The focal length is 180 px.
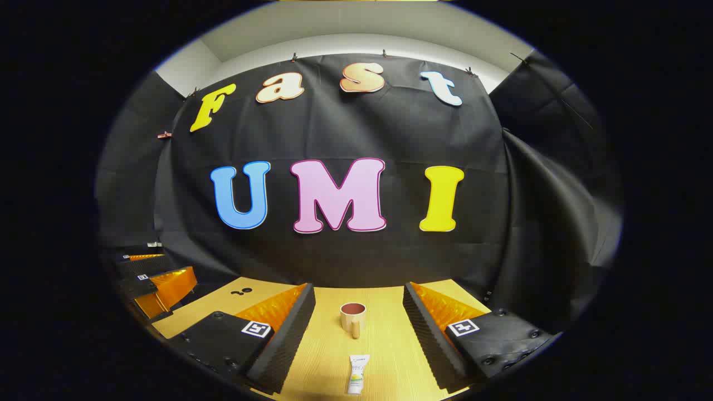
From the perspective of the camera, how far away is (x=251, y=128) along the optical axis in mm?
622

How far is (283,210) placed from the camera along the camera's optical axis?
2.183ft

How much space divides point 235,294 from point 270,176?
2.067 ft

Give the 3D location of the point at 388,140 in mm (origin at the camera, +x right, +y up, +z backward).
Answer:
(124, 290, -661)

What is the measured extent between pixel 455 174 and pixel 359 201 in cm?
42.9

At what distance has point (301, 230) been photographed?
2.179 feet

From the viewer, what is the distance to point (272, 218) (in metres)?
0.671

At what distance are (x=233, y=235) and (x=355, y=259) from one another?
581 mm

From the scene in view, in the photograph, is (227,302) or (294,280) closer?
(227,302)

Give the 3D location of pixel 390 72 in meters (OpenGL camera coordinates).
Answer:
(0.172, 0.774, -0.668)

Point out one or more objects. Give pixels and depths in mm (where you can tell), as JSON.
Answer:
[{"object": "toothpaste", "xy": [357, 374]}, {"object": "cup", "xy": [352, 318], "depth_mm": 404}]

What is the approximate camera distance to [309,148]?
0.649 meters

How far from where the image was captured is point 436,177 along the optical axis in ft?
2.181

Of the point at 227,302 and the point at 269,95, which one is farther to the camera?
the point at 269,95

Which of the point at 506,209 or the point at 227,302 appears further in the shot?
the point at 506,209

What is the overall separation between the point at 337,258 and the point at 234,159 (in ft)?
2.171

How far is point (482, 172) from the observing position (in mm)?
663

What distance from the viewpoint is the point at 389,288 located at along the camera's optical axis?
2.379ft
